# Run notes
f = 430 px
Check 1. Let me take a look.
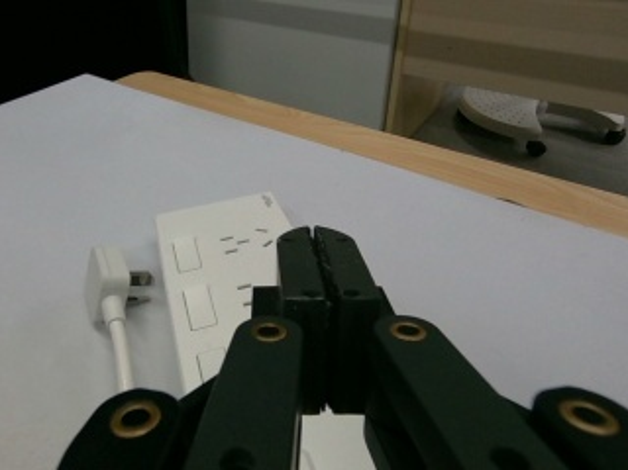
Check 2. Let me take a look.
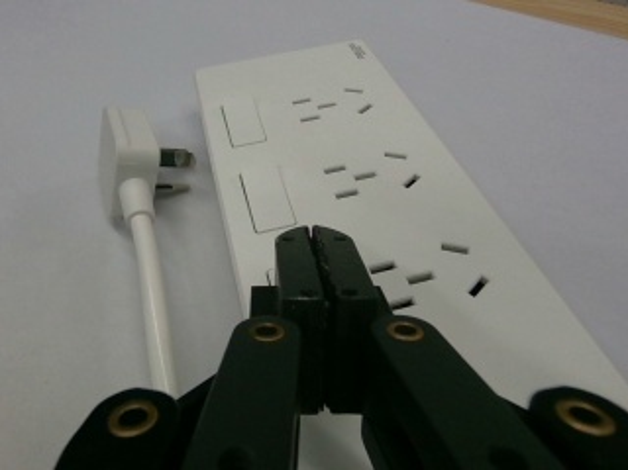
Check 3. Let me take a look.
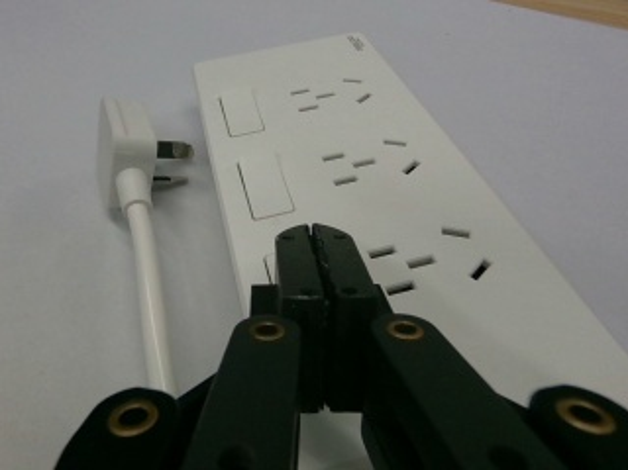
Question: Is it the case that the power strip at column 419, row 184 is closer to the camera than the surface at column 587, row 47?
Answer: yes

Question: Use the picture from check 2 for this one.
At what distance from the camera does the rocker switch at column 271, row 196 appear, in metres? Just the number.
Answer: 0.144

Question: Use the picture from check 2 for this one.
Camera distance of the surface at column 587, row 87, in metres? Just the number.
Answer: 0.227

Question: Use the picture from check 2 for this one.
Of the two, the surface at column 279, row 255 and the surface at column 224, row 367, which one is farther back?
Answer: surface at column 279, row 255

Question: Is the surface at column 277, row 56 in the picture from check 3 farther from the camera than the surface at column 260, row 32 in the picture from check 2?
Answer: no

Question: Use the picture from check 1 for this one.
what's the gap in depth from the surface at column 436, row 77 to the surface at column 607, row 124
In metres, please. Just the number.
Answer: 0.375

